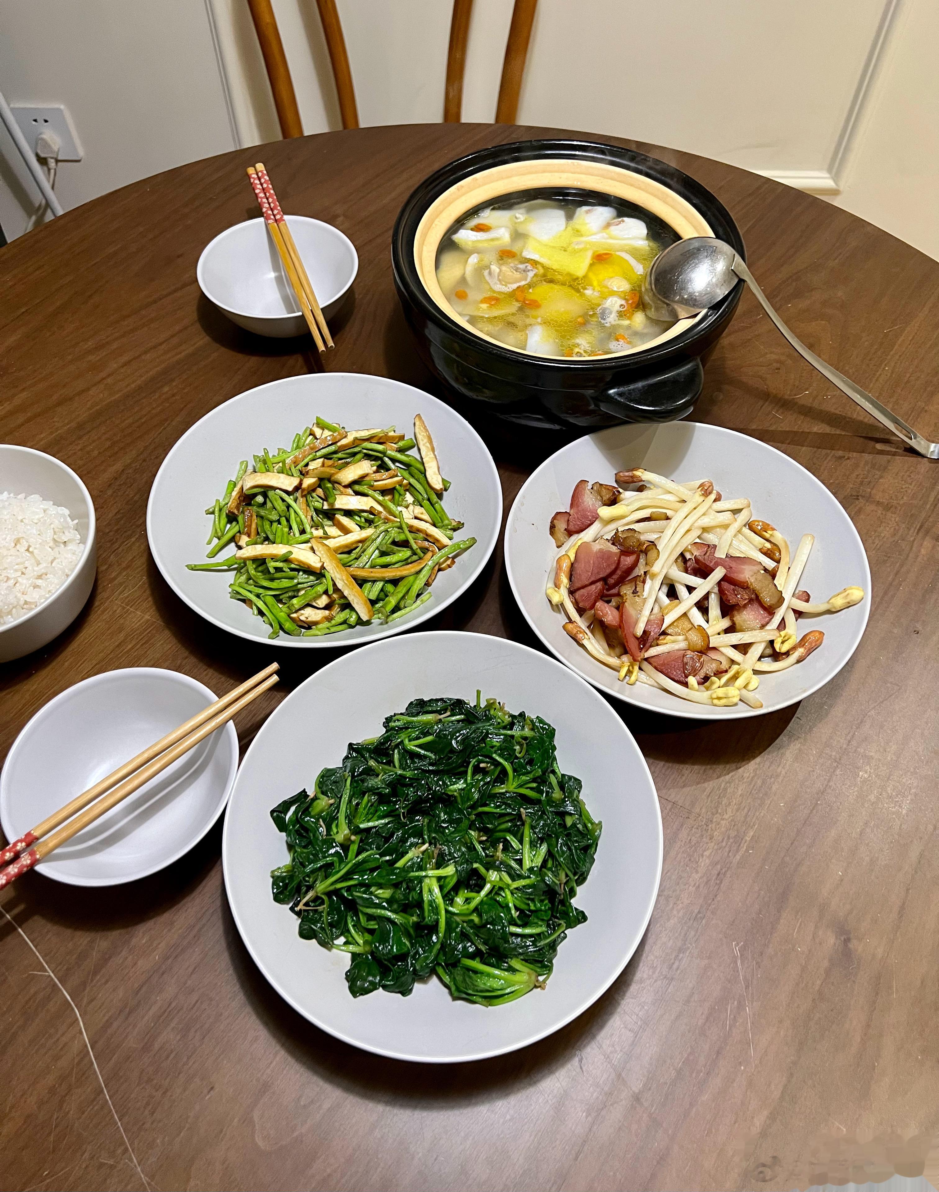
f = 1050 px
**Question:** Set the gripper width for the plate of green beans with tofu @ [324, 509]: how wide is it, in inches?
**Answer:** ~8.1 inches

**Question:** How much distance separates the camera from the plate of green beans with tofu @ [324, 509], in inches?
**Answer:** ~24.4 inches

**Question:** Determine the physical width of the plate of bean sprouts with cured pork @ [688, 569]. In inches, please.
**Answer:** ~8.2 inches

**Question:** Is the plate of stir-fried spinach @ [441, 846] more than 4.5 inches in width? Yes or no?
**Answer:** yes

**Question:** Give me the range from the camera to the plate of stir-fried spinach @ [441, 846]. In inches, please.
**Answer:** ~19.6 inches

